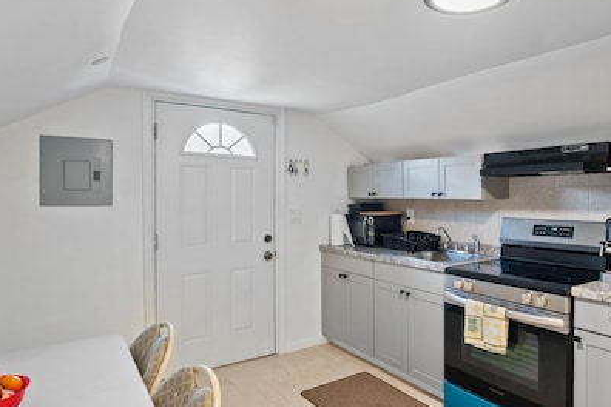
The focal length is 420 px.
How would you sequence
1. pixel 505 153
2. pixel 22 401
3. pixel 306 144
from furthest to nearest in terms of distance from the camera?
pixel 306 144 > pixel 505 153 > pixel 22 401

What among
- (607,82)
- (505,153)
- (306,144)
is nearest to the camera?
(607,82)

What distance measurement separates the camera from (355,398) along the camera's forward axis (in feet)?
9.69

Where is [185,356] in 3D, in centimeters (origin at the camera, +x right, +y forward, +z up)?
(-90, 350, -120)

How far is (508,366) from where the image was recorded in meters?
2.25

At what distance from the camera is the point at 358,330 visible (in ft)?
11.7

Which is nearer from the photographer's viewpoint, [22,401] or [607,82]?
[22,401]

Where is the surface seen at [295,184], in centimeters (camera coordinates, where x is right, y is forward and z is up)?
(-6, 389, 18)

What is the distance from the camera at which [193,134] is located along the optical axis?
3504 millimetres

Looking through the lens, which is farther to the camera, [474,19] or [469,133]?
[469,133]

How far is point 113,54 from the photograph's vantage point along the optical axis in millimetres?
2308

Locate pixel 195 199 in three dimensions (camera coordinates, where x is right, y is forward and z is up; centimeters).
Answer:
(-84, 352, 3)

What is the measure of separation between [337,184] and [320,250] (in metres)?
0.66

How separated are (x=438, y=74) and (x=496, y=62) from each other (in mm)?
373

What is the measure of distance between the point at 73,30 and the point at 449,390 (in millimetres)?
2700

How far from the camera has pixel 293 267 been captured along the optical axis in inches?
154

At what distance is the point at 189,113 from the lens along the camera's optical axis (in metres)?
3.47

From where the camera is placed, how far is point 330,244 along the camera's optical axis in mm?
4029

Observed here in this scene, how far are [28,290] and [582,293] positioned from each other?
3259 millimetres

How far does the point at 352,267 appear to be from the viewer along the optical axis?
3.62 metres

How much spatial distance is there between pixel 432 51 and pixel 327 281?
96.0 inches

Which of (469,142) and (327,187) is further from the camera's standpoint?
(327,187)

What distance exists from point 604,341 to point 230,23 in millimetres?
2261
